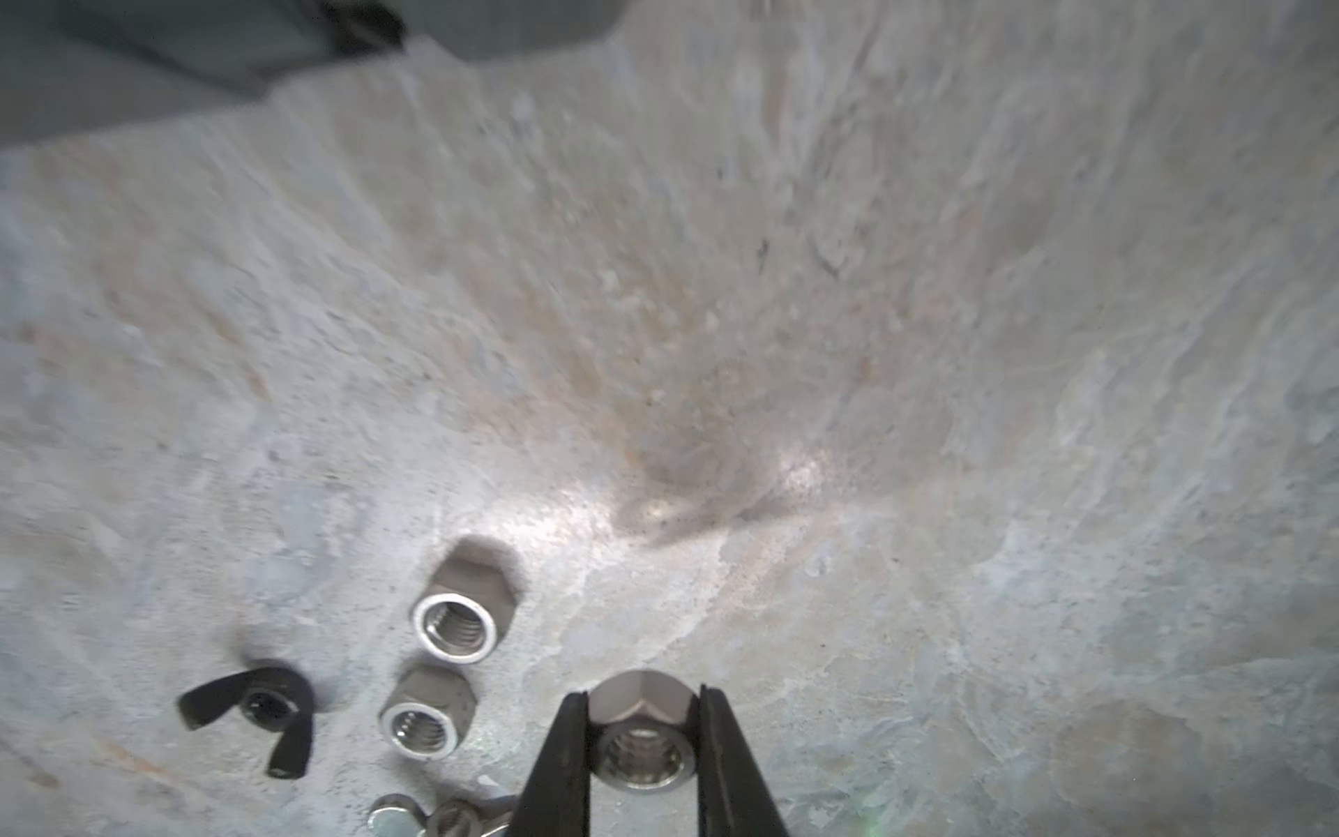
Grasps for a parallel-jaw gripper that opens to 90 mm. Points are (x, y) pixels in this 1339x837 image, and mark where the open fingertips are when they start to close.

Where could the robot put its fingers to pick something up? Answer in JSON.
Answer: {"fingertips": [[363, 669], [505, 732]]}

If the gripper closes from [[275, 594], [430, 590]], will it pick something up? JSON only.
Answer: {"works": false, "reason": "finger_hits_object"}

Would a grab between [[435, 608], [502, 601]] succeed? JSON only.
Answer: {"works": false, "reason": "too_narrow"}

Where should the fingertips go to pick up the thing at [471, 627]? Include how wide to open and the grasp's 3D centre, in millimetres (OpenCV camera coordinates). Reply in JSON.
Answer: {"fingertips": [[392, 562], [543, 641]], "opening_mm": 47, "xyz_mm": [-50, 40, 133]}

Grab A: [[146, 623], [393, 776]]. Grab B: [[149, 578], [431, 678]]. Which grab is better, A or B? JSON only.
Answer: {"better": "A", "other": "misses"}

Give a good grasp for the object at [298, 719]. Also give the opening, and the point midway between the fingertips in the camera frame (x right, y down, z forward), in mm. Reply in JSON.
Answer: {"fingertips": [[171, 665], [378, 743]], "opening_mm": 66, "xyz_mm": [-118, 76, 149]}

